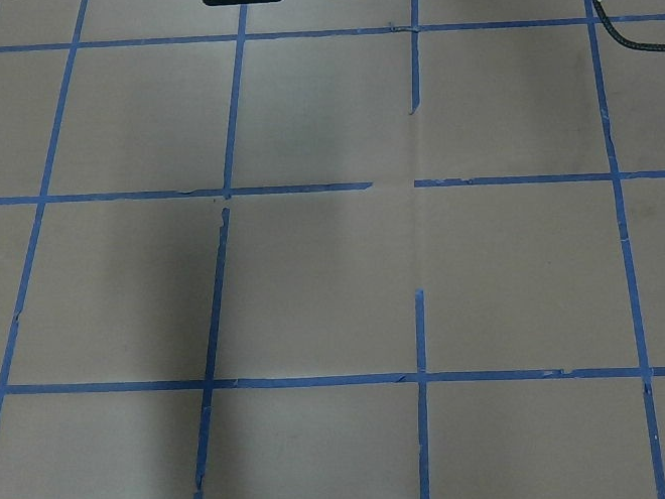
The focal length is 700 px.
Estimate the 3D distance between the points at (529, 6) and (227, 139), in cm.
45.7
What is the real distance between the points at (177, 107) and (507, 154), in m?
0.447
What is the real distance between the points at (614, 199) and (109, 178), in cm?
64.3
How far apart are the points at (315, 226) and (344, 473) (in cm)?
28.7
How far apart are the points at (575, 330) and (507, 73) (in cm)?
35.4
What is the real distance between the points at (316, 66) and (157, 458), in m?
0.528
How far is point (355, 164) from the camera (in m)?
0.903
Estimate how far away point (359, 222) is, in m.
0.866
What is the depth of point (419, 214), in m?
0.867
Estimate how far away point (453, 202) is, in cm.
87.1
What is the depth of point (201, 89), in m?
0.965
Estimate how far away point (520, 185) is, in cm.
87.6
